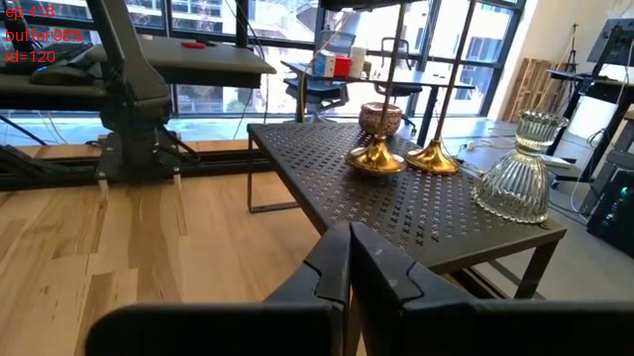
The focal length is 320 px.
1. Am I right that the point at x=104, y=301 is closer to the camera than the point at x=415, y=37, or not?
Yes
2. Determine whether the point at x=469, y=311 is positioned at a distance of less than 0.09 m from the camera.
Yes
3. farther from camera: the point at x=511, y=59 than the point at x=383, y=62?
Yes
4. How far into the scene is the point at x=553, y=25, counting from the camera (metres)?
Looking through the camera, the point at x=553, y=25 is about 4.39 m away.
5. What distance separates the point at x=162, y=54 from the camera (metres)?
The distance between the lens and the point at x=162, y=54 is 0.87 m.
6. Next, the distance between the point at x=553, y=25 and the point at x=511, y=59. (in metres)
The straight-line distance between the point at x=553, y=25 and the point at x=511, y=59 is 0.68 m.
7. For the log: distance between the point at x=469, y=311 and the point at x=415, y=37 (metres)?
The point at x=415, y=37 lies at a distance from the point at x=469, y=311 of about 4.33 m.
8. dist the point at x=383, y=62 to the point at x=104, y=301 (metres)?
As the crow flies, the point at x=383, y=62 to the point at x=104, y=301 is 3.67 m.
